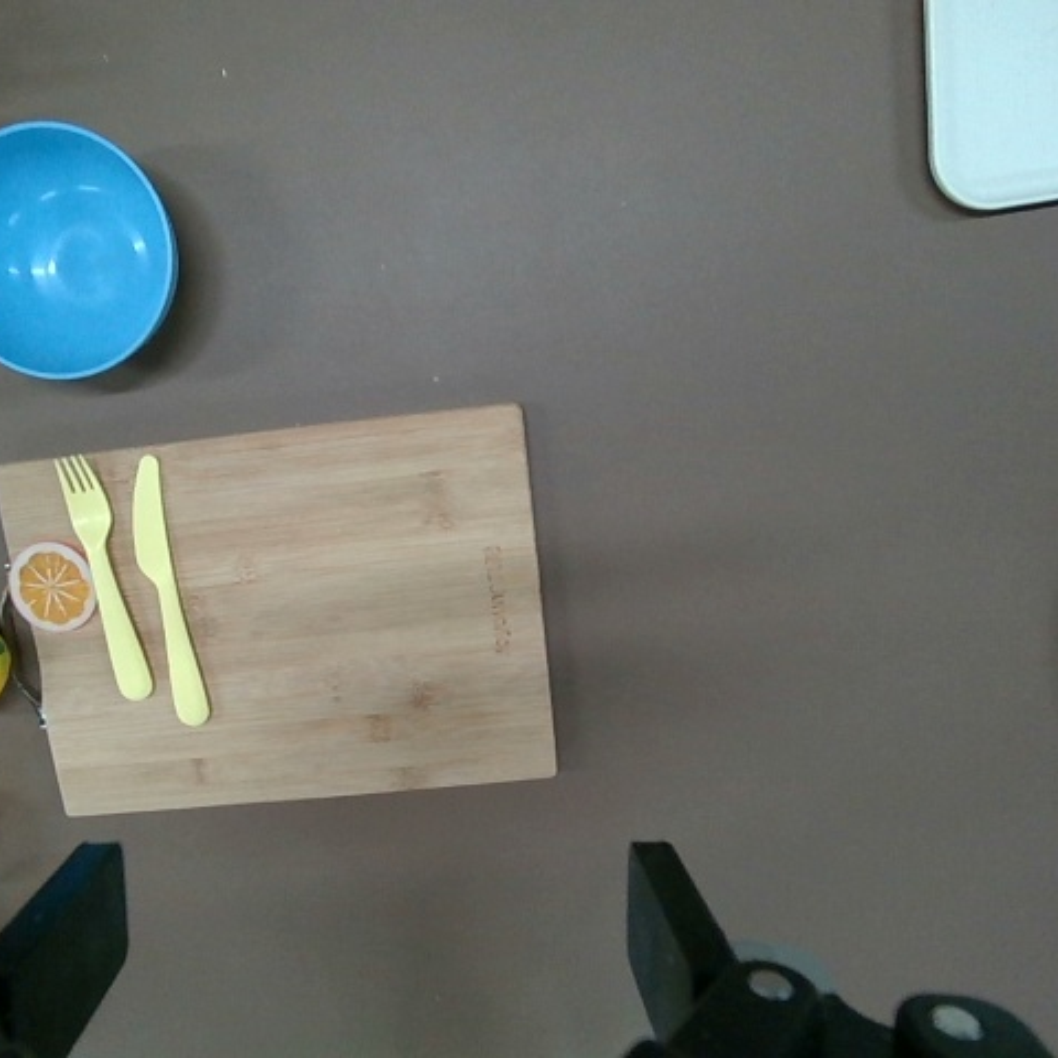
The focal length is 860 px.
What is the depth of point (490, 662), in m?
0.54
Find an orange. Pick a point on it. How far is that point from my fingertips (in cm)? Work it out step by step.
Where the fingertips would meet: pixel (378, 861), depth ~ 16.4 cm
Orange: pixel (51, 578), depth ~ 53.6 cm
Ahead = object depth - fingertip depth = 53.6 - 16.4 = 37.2 cm
Right of the fingertips ~ -22.9 cm
Down from the fingertips ~ -3.7 cm
Distance = sqrt(ahead**2 + right**2 + down**2) = sqrt(37.2**2 + (-22.9)**2 + (-3.7)**2) = 43.8 cm
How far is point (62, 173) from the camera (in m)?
0.48
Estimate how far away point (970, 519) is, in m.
0.51
